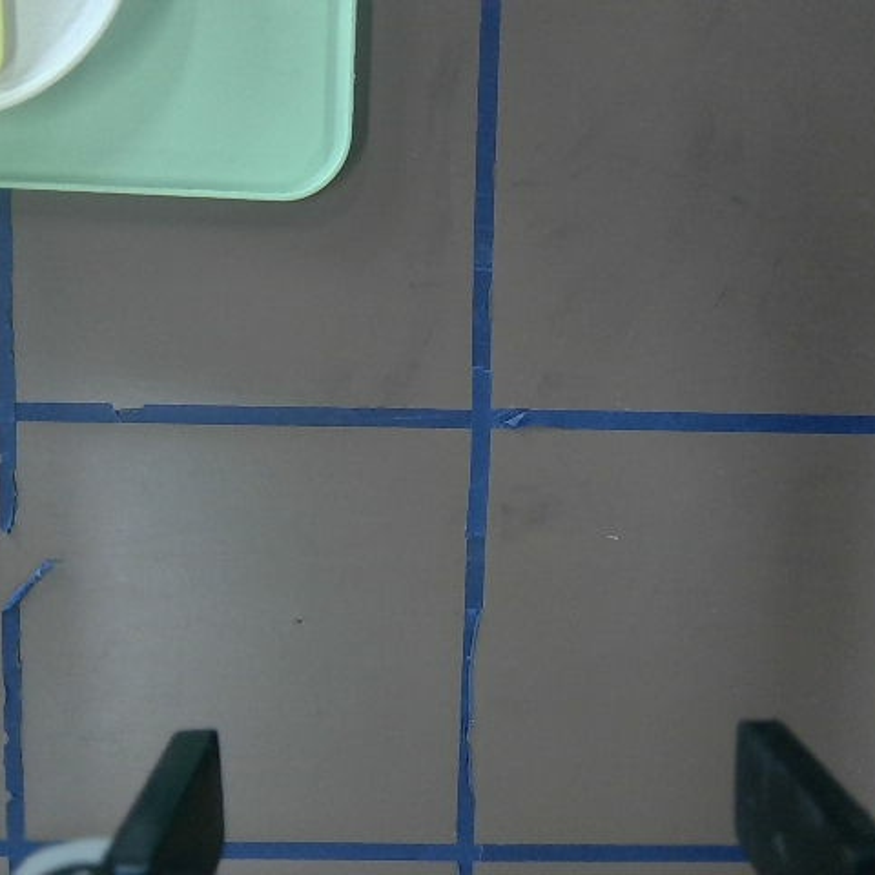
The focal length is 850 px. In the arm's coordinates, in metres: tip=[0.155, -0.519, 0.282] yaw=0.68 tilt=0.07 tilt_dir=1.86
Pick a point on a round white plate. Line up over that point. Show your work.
Round white plate: pixel (51, 35)
Where the gripper would land: (423, 532)
Error right in the image: about -0.177 m
Error up in the image: about 0.250 m
Image right, in the arm's axes = (cos(yaw), sin(yaw)) = (cos(0.68), sin(0.68)) = (0.778, 0.629)
Image up, in the arm's axes = (-sin(yaw), cos(yaw)) = (-0.629, 0.778)
Move = error right * image right + error up * image up = -0.177 * (0.778, 0.629) + 0.250 * (-0.629, 0.778) = (-0.295, 0.083) m
New position = tip + move = (0.155, -0.519) + (-0.295, 0.083) = (-0.140, -0.436) m
Distance to move = sqrt((-0.295)^2 + 0.083^2) = 0.306 m
Already lined up (within 0.02 m)? 0.306 >= 0.02, so no
